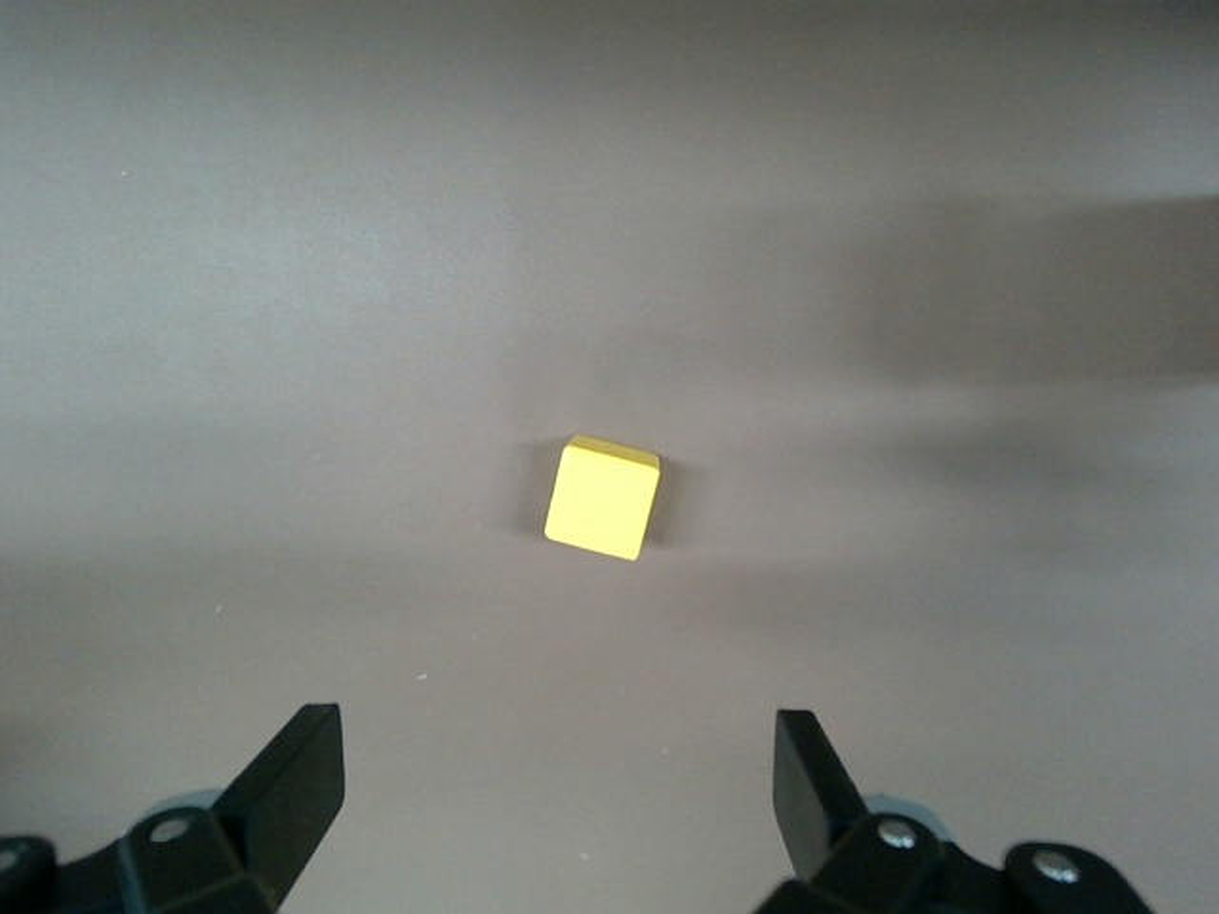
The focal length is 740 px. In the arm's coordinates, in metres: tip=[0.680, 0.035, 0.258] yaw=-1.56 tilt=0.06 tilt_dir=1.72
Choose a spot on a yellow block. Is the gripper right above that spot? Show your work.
Yellow block: pixel (606, 480)
Spot straight below the gripper: (614, 524)
Error right in the image ≈ -0.004 m
Error up in the image ≈ 0.023 m
Image right, in the arm's axes = (cos(yaw), sin(yaw)) = (cos(-1.56), sin(-1.56)) = (0.011, -1.000)
Image up, in the arm's axes = (-sin(yaw), cos(yaw)) = (1.000, 0.011)
Move = error right × image right + error up × image up = -0.004 × (0.011, -1.000) + 0.023 × (1.000, 0.011) = (0.023, 0.004) m
Target = tip + move = (0.680, 0.035) + (0.023, 0.004) = (0.703, 0.039) m
Length of the move = √(0.023² + 0.004²) = 0.023 m
Lined up (within 0.02 m)? 0.023 ≥ 0.02, so no
